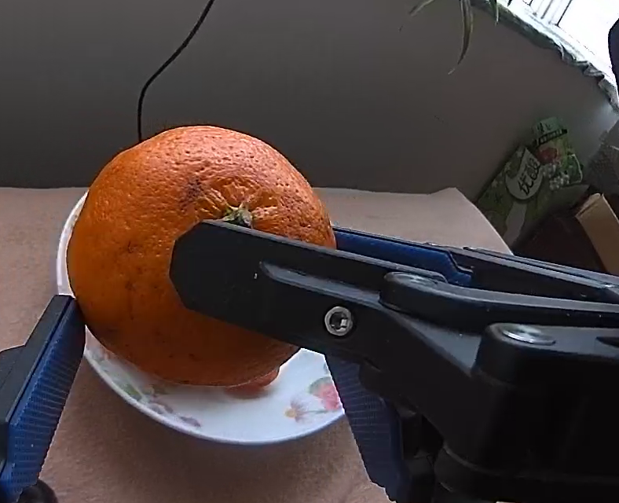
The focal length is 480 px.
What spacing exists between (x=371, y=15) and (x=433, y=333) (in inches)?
18.10

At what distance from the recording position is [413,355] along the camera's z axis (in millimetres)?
70

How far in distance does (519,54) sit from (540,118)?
208 millimetres

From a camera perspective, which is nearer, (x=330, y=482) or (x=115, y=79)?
(x=330, y=482)

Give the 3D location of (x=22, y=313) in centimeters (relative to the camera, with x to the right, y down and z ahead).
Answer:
(-13.6, 3.4, 20.3)

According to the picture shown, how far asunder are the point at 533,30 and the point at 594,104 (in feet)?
1.285

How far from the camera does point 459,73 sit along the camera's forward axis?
59.0 cm

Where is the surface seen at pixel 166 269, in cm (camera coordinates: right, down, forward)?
(-3.1, 0.4, 10.2)

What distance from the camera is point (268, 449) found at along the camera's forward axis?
22.6cm

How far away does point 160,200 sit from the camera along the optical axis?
0.105 meters

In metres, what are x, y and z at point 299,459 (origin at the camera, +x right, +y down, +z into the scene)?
(-0.001, 0.106, 0.230)

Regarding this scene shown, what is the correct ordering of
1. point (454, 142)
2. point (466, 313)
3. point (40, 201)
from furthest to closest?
point (454, 142) → point (40, 201) → point (466, 313)

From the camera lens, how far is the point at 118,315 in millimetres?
104

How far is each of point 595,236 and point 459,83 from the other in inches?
15.55

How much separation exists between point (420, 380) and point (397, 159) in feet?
2.060

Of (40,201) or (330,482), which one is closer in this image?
(330,482)

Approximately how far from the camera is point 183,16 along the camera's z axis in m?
0.353

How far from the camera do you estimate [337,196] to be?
1.307 feet

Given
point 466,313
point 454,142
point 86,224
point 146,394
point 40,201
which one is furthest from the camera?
point 454,142

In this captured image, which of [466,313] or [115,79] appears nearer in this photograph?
[466,313]

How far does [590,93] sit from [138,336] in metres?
1.002

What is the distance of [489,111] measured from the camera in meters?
0.696

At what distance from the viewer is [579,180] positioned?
786 mm
